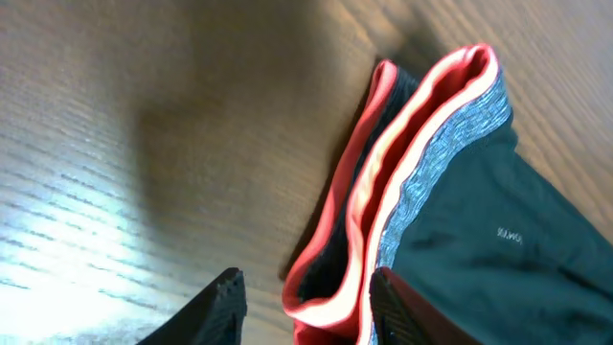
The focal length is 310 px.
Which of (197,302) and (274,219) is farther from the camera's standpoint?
(274,219)

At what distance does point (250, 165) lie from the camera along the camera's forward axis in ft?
0.541

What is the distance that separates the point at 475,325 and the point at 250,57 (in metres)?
0.260

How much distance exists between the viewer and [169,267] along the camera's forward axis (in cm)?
15.3

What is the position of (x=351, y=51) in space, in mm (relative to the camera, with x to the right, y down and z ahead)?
(25, -72, 183)

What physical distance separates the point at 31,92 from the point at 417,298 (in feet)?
0.514

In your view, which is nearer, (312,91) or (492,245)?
(312,91)

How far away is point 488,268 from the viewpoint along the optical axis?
0.249 m

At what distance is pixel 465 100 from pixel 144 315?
0.632 feet

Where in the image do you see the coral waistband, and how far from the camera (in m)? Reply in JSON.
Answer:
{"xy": [383, 193], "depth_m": 0.155}

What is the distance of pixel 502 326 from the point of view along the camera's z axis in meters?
0.264

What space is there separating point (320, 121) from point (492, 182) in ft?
0.519

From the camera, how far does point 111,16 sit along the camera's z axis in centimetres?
13.0

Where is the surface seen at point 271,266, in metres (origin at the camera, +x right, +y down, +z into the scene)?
(-0.021, 0.054, 0.178)

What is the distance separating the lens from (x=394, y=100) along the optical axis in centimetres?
18.3

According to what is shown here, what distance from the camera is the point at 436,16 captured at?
0.682ft

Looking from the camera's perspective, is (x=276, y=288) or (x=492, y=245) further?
(x=492, y=245)

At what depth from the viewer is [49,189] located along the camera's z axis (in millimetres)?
128
